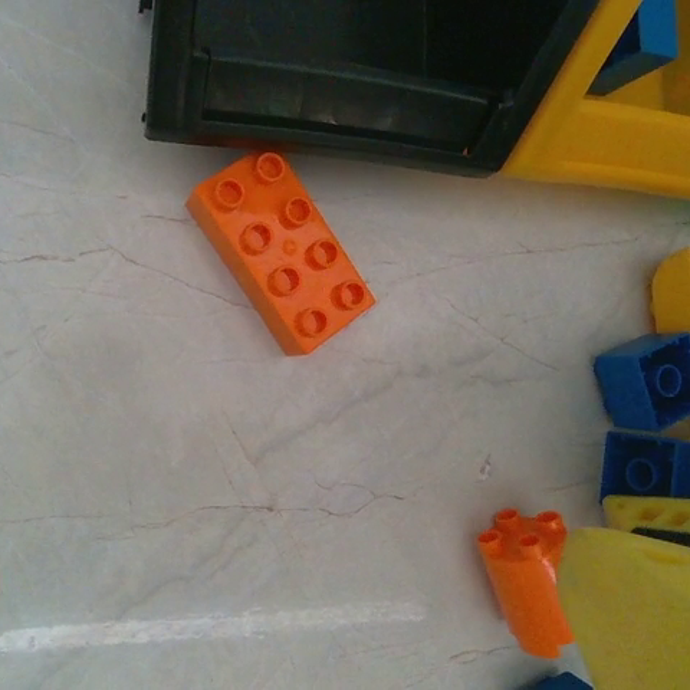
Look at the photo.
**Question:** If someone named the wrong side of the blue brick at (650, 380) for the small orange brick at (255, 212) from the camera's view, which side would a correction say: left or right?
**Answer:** left

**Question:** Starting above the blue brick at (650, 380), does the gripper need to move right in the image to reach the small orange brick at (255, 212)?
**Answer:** no

